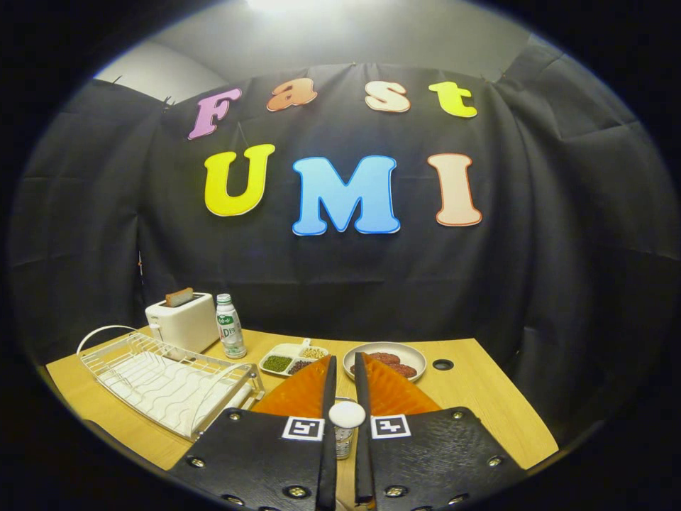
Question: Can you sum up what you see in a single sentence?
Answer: A black gripper with orange parts is over a wooden table holding a toaster, a wire rack, a bottle and dishes of food, in front of a black curtain with colorful letters.

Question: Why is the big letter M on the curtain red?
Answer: The letter M is actually blue, not red.

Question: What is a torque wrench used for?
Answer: It is used to tighten bolts or nuts to a specific torque.

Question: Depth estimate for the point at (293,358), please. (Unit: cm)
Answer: 52.8 cm.

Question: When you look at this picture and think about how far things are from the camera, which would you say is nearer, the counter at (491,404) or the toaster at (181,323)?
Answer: The counter is closer to the camera.

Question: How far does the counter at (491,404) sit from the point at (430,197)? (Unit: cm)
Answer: Straight line: 70.6 cm.

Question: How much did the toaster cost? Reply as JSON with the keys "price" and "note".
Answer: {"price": null, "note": "I can't tell the price from a photo."}

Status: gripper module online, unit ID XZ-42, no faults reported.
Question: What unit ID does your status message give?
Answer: XZ-42

